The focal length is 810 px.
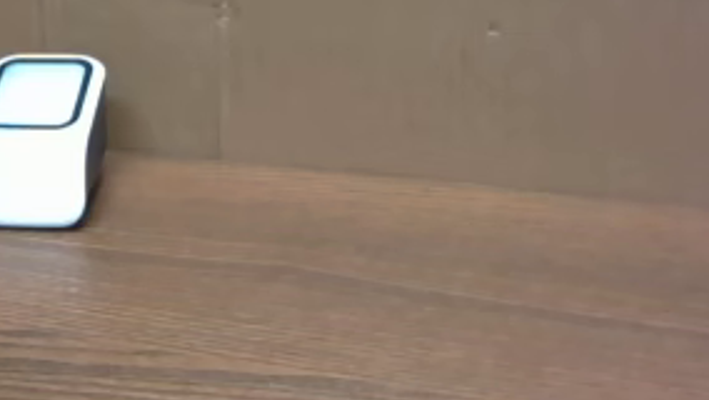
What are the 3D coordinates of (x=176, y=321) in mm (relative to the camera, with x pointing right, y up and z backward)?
(-99, -67, -438)

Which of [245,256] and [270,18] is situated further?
[270,18]

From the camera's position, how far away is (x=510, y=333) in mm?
458

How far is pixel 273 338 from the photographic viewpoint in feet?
1.422

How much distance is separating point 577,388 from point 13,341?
0.286 m

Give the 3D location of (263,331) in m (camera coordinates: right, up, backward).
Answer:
(-0.050, -0.071, -0.437)

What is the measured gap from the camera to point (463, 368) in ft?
1.398

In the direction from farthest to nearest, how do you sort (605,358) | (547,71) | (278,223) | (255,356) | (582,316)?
(547,71), (278,223), (582,316), (605,358), (255,356)

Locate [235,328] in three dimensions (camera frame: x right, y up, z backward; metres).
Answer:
(-0.065, -0.070, -0.437)

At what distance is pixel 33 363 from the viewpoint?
391 mm

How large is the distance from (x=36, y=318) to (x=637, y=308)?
1.105ft

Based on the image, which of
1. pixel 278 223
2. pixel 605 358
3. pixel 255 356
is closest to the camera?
pixel 255 356

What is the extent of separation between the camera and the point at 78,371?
1.284 feet

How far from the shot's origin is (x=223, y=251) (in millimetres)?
512

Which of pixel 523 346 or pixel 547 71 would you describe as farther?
pixel 547 71

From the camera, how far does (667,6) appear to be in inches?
22.18

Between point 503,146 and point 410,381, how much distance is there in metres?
0.251

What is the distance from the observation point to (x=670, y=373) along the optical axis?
1.445ft

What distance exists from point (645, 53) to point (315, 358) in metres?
0.313

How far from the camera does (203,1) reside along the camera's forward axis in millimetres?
590

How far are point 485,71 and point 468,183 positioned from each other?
0.086m

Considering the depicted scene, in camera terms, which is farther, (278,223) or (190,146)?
(190,146)

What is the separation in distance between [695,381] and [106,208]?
0.366 metres
